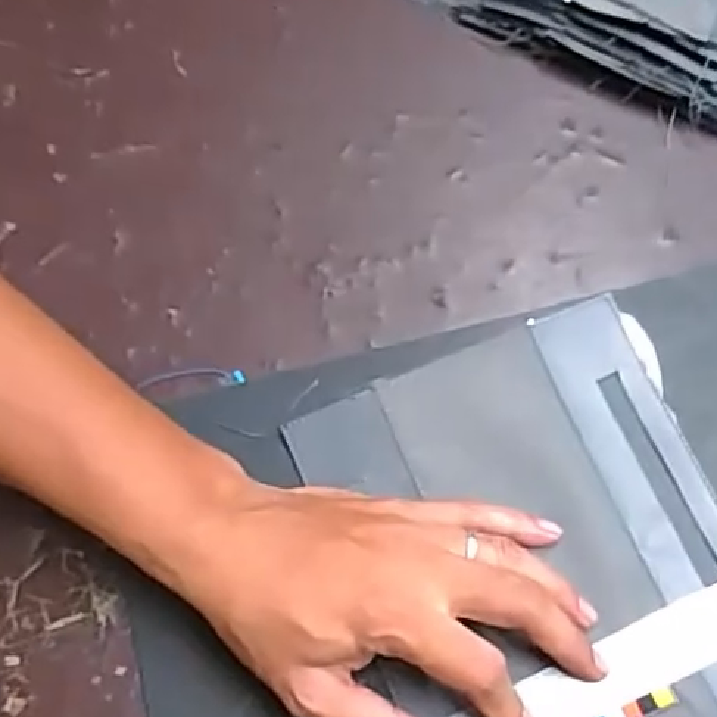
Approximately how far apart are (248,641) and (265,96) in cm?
30.4

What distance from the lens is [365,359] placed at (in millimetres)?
425

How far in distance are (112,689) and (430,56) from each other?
0.370m

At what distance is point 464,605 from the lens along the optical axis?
33.2 centimetres

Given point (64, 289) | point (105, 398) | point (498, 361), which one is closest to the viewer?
point (105, 398)

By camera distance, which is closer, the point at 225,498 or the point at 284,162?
the point at 225,498

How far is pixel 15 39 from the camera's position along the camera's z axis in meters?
0.530

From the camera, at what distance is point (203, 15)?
0.524 meters

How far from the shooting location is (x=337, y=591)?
1.055 feet

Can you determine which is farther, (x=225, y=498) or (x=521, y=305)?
(x=521, y=305)

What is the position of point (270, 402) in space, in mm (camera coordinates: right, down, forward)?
(-42, 22, 421)

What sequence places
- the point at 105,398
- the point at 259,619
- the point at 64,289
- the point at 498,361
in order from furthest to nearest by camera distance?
the point at 64,289 → the point at 498,361 → the point at 105,398 → the point at 259,619

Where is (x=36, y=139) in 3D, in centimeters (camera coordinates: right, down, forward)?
(-16.7, -11.2, 49.6)

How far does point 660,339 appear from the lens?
1.371ft

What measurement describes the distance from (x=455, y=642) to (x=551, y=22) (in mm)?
340

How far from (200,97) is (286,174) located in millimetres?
67

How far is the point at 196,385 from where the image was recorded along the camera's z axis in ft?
1.423

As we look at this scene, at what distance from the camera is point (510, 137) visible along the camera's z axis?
0.474 meters

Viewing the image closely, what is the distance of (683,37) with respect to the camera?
18.06 inches

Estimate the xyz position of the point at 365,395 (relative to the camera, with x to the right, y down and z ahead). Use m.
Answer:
(0.004, 0.018, 0.412)

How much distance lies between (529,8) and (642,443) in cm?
24.9

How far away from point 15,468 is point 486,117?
29.9 cm

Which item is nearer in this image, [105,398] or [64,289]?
[105,398]
